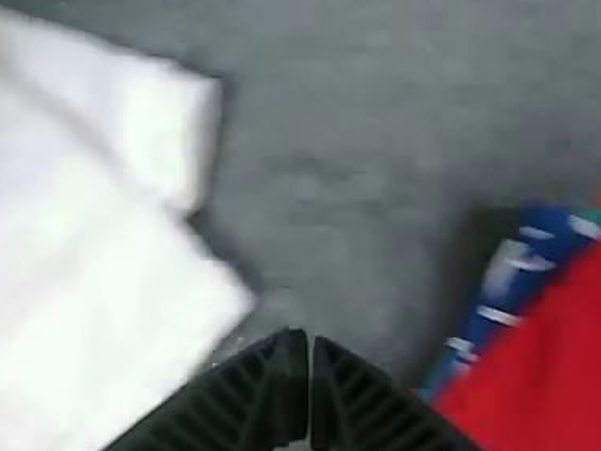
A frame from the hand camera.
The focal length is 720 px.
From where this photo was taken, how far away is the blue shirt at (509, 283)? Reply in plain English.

Maybe 293 mm.

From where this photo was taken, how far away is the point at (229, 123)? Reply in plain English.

Maybe 329 mm.

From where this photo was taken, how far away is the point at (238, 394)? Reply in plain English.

Maybe 116 mm.

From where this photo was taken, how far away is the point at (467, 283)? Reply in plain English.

Maybe 334 mm.

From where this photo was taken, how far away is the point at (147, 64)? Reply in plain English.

Maybe 326 mm.

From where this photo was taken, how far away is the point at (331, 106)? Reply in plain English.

Maybe 337 mm.

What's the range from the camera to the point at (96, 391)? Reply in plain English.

It's 308 mm away.

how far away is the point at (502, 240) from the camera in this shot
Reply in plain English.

I'd estimate 339 mm.

